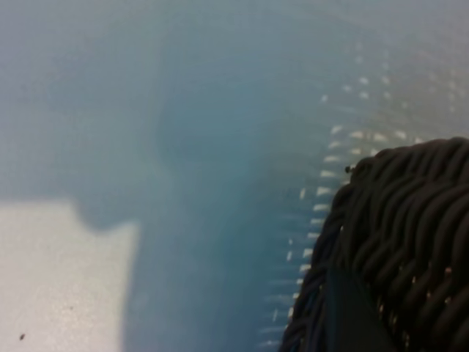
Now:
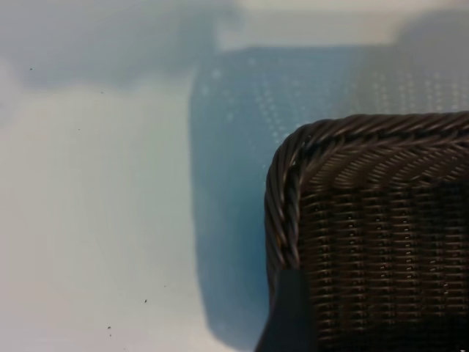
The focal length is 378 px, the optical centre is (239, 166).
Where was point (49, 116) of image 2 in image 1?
out of view
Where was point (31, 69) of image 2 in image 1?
out of view
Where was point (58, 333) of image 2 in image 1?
out of view
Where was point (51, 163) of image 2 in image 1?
out of view
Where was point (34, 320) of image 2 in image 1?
out of view
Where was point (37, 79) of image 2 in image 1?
out of view
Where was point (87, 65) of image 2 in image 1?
out of view
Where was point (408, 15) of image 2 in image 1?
out of view
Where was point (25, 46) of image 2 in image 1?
out of view
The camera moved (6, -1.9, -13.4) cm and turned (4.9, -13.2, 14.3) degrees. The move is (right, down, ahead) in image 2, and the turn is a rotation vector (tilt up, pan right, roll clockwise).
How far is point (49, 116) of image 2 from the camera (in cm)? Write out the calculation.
In image 1: out of view, so can't triangulate
Depth by eye ≈ 17.4 cm
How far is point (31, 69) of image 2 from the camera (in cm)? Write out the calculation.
In image 1: out of view, so can't triangulate
Depth by eye ≈ 17.2 cm
